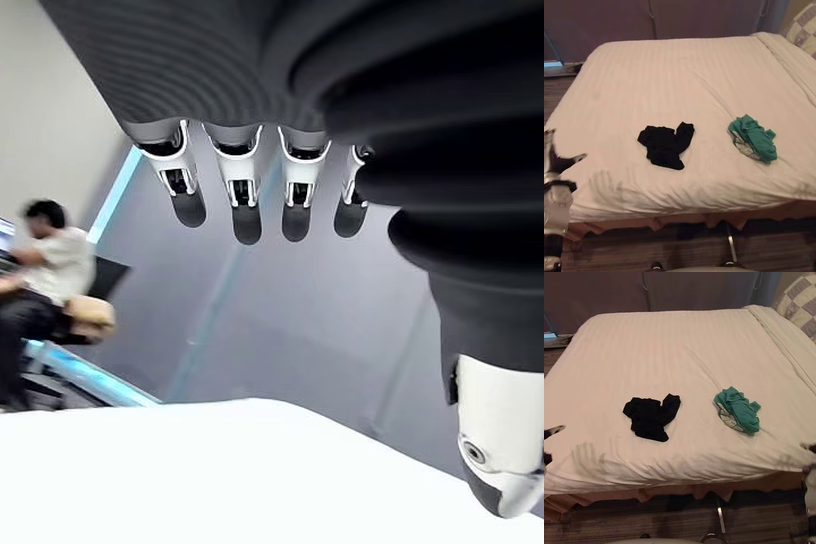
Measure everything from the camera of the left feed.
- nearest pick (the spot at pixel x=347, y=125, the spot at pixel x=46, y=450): spot at pixel x=347, y=125
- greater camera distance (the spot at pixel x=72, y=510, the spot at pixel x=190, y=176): spot at pixel x=72, y=510
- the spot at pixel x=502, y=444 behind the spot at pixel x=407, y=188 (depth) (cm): 4.8
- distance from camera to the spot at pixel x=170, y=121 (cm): 10.9
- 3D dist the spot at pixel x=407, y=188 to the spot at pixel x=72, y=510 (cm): 30.9
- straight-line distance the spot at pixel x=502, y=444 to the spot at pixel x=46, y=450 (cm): 34.6
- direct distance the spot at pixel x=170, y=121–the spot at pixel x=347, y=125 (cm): 6.6
